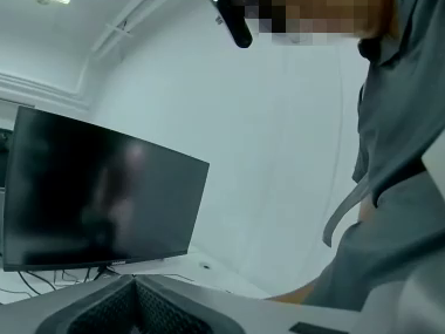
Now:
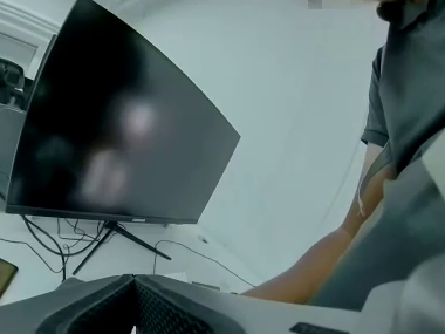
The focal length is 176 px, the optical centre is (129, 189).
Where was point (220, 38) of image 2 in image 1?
[188, 65]
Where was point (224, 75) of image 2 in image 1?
[198, 101]
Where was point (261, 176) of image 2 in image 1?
[252, 191]
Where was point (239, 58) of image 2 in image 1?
[208, 80]
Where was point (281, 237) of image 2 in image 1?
[285, 247]
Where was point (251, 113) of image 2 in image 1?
[229, 131]
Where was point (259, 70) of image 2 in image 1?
[228, 87]
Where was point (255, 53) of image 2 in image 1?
[221, 71]
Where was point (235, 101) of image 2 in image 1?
[213, 123]
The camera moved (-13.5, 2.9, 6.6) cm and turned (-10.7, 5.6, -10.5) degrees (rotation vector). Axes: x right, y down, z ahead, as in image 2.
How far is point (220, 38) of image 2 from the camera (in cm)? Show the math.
Match in image 1: (188, 65)
Lens distortion: too large to triangulate
Depth by eye ≈ 103.5 cm
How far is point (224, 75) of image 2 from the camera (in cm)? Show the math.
Match in image 1: (198, 101)
Lens distortion: too large to triangulate
Depth by eye ≈ 100.9 cm
